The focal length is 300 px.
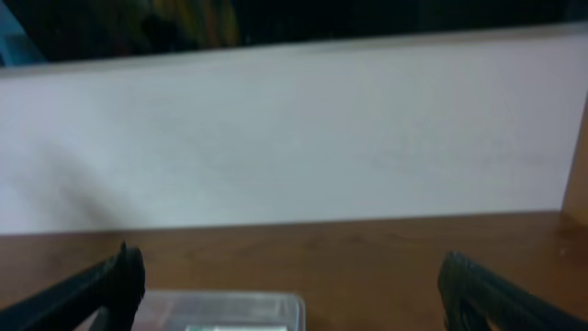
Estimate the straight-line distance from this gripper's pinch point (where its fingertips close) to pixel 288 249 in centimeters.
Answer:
50.8

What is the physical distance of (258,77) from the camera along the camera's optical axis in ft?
1.891

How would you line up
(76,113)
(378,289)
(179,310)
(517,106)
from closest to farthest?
(179,310) → (378,289) → (517,106) → (76,113)

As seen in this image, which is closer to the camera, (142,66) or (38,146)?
(142,66)

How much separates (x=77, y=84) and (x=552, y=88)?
93.0cm

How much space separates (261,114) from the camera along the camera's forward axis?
1.970 feet

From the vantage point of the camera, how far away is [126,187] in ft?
2.196

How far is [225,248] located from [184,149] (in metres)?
0.225

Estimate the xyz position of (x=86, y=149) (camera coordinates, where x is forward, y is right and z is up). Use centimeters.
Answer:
(64.3, -44.5, 3.2)

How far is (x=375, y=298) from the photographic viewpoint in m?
0.448

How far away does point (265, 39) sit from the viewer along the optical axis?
0.599m

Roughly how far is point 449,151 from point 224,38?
514 mm

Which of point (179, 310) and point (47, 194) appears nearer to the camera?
point (179, 310)

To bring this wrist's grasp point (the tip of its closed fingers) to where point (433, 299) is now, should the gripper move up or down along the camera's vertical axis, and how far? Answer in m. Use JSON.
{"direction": "down", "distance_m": 0.165}

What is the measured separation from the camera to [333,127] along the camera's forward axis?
1.978 ft

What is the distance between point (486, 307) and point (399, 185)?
0.594 meters

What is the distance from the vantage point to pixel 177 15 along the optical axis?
0.591 meters

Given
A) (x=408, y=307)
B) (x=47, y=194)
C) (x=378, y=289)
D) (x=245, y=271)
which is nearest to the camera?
(x=408, y=307)

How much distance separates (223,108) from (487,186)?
1.894 ft

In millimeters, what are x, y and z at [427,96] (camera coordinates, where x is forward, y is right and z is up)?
(574, 264, 132)

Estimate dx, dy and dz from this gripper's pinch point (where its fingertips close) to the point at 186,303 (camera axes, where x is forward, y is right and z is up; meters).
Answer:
(0.262, -0.125, -0.133)

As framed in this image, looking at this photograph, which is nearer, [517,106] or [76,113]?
[517,106]

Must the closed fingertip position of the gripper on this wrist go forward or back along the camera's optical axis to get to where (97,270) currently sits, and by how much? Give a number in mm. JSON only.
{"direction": "back", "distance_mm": 20}

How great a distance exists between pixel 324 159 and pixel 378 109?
5.73 inches

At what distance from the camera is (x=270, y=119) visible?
1.980 feet

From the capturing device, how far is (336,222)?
66.6 cm

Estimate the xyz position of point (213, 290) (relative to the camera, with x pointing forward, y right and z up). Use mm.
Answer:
(492, -129, -208)
